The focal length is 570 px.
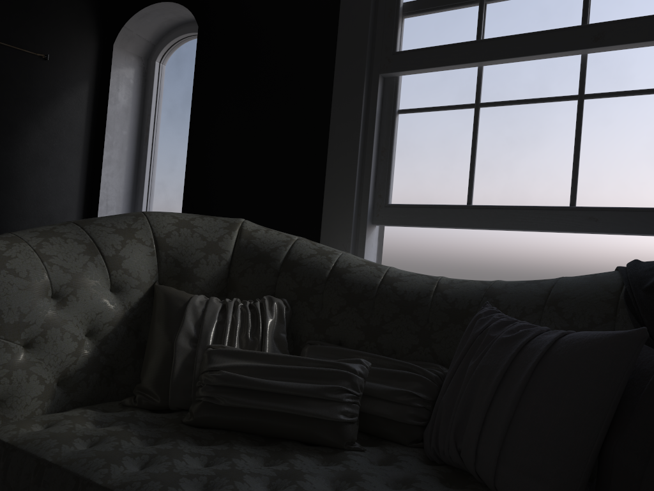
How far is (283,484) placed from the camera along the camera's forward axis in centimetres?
133

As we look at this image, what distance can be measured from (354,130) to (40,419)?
182 cm

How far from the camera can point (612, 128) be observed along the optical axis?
88.0 inches

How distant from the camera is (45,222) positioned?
12.3 ft

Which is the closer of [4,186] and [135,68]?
[4,186]

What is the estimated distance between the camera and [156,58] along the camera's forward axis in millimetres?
4189

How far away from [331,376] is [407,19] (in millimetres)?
1832

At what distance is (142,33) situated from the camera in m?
4.06

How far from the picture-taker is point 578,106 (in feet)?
7.55

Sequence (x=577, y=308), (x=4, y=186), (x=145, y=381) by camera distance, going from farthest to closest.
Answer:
(x=4, y=186), (x=145, y=381), (x=577, y=308)

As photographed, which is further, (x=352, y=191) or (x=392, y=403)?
(x=352, y=191)

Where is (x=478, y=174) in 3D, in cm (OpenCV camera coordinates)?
(67, -37, 251)

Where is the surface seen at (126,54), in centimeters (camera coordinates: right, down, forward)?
(-144, -146, 409)

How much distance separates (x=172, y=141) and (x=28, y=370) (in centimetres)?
265

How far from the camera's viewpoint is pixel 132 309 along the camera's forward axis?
6.76 ft

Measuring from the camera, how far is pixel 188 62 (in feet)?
13.3

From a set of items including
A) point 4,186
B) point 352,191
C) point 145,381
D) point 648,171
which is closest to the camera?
point 145,381

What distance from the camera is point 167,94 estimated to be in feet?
13.7

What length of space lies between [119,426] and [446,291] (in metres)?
1.13

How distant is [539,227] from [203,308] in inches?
54.6

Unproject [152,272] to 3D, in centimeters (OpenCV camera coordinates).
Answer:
(-66, 6, 214)

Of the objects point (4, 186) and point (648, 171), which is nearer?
point (648, 171)

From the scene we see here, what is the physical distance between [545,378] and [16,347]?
1.52m
